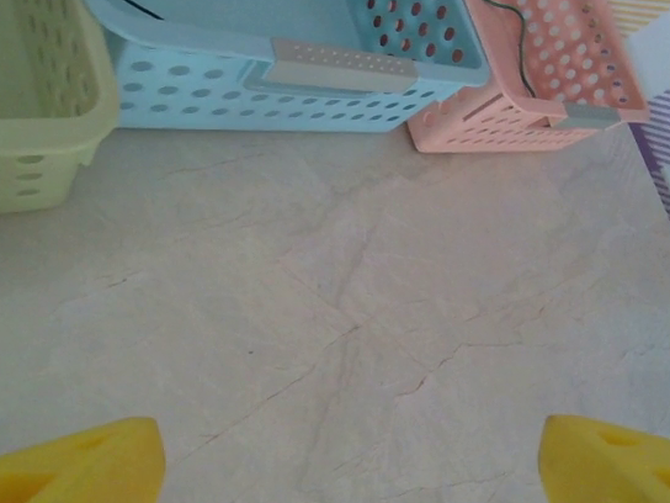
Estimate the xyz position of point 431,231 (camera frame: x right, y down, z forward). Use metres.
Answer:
(0.066, -0.014, 0.328)

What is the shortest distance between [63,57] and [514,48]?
1.354ft

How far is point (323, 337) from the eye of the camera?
0.848 ft

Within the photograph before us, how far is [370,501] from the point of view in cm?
24.3

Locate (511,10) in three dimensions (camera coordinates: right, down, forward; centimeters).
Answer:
(17.2, -23.4, 46.6)

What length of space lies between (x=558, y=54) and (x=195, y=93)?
365mm

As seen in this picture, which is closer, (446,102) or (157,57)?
(157,57)

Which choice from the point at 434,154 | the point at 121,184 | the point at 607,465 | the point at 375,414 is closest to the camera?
the point at 607,465

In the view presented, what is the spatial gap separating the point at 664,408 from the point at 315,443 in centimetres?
35.8

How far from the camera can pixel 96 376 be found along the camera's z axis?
19.7cm

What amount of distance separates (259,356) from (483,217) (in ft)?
0.688

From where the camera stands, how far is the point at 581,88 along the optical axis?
16.71 inches

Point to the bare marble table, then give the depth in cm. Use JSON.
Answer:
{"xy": [367, 295], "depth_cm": 28.2}

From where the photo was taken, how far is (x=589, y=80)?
41.9cm

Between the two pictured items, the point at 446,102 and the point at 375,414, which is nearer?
the point at 375,414

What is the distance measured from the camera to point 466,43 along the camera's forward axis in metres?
0.277

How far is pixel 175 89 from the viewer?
20.8cm

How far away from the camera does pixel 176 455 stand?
0.203 metres
